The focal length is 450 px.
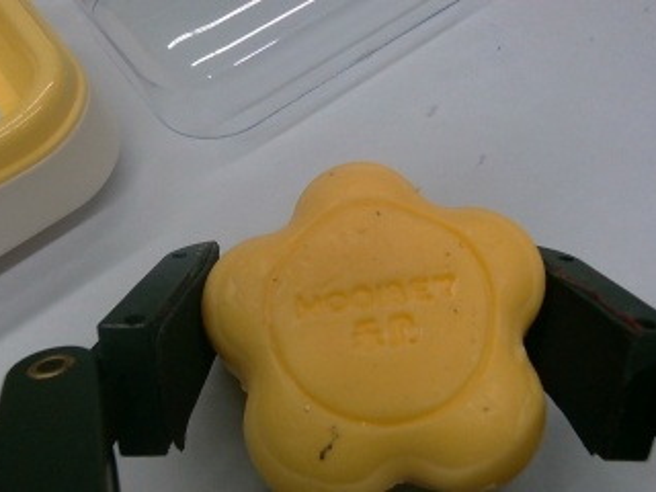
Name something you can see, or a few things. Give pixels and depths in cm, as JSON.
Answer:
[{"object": "yellow soap", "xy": [378, 339], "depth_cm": 6.3}]

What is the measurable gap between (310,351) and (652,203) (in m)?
0.109

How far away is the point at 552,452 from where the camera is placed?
0.095 m

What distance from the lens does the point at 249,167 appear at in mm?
130

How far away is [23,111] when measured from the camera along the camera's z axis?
9.5cm

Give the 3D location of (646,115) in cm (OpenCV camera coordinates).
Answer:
(9.5, -3.9, 13.2)

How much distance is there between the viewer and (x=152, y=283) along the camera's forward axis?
0.248 ft

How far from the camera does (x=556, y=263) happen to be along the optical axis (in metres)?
0.081

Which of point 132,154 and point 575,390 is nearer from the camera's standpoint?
point 575,390

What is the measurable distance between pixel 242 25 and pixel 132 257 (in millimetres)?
92

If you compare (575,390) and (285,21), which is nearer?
(575,390)

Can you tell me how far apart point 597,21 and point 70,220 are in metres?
0.180

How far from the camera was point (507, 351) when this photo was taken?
6.3 centimetres

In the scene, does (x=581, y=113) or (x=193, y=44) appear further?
(x=193, y=44)

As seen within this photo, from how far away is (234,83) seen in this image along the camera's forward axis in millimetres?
145

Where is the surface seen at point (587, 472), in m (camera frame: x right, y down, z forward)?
(0.054, 0.048, 0.093)

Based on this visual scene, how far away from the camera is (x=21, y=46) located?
0.112 meters

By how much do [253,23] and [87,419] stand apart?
0.471 ft
